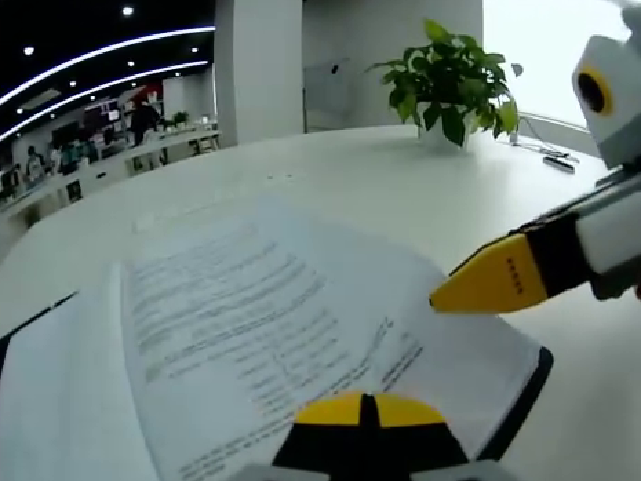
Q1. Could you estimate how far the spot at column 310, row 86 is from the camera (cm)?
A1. Maybe 333.1 centimetres.

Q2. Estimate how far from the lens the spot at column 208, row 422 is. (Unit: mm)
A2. 105 millimetres, roughly.

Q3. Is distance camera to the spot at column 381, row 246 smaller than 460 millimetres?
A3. Yes

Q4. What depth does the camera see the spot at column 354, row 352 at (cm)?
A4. Its depth is about 13.8 centimetres.

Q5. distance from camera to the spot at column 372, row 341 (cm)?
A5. Maybe 14.3 centimetres.

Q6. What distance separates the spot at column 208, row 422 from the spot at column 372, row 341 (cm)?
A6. They're about 9.3 centimetres apart.

